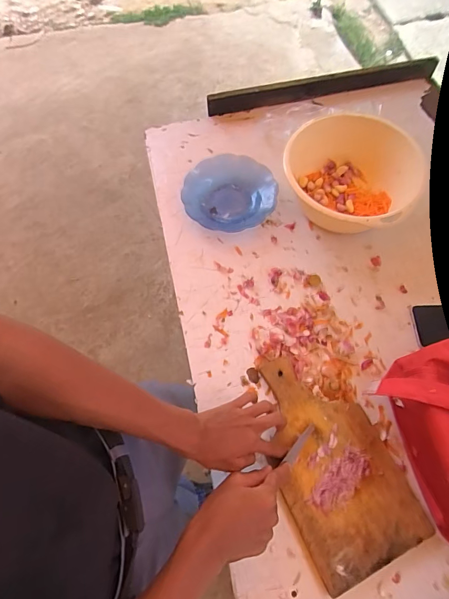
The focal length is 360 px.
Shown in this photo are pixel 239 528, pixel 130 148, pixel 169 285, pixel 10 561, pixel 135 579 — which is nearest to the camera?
pixel 10 561

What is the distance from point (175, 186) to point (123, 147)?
4.310 ft

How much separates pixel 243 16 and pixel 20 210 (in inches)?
74.77

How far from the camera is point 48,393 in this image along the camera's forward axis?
0.31m

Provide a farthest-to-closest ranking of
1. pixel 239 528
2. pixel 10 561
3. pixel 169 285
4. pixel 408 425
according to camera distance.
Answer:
pixel 169 285 → pixel 408 425 → pixel 239 528 → pixel 10 561

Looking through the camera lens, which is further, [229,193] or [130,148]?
[130,148]

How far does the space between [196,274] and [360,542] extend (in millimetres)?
471

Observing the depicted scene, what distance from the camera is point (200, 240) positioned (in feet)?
2.27

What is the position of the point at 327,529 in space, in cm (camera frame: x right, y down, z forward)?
(13.7, 30.6, 48.3)

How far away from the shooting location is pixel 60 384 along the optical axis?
0.31 metres

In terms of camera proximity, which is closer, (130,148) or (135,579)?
(135,579)

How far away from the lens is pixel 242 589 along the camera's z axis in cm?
46.7

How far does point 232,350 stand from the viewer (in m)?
0.60

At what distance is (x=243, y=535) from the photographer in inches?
15.75

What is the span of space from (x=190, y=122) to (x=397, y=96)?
1.617ft

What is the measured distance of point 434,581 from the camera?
1.547 ft

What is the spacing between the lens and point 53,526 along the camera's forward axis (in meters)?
0.26

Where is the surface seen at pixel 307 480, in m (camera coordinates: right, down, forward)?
(0.116, 0.253, 0.508)

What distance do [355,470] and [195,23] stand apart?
2732 mm

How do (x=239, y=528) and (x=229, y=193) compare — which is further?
(x=229, y=193)

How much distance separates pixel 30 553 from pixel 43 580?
2.1 cm

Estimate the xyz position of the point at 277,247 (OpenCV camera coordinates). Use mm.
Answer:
(100, -98, 683)

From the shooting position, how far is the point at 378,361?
0.59 meters
